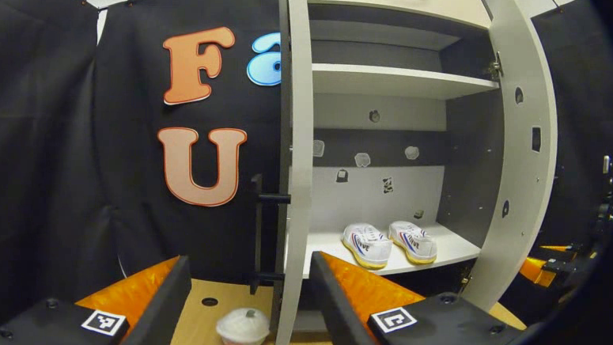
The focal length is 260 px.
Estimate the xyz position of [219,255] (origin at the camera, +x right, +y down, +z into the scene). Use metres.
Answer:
(-0.323, 0.381, 0.913)

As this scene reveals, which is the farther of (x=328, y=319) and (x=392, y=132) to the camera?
(x=392, y=132)

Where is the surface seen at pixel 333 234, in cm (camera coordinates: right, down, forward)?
(8.8, 21.4, 75.1)

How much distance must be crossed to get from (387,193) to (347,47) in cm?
54.2

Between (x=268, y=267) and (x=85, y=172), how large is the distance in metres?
0.80

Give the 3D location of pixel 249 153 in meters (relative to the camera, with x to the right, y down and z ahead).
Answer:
(-0.196, -0.072, 0.853)

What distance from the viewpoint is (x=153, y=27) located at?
744mm

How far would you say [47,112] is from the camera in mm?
466

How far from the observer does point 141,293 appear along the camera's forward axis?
3.57 inches

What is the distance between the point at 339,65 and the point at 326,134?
0.31m

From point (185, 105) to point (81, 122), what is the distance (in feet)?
1.38

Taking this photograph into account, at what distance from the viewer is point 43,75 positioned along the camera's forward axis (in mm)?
420

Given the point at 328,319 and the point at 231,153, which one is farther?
the point at 231,153

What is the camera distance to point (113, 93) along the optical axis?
29.08 inches

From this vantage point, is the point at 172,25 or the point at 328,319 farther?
the point at 172,25

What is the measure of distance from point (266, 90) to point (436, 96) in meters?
0.59

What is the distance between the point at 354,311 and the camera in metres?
0.09

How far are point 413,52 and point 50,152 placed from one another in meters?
1.28

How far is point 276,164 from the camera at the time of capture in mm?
863

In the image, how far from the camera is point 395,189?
80.6 cm

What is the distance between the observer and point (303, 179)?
0.20m
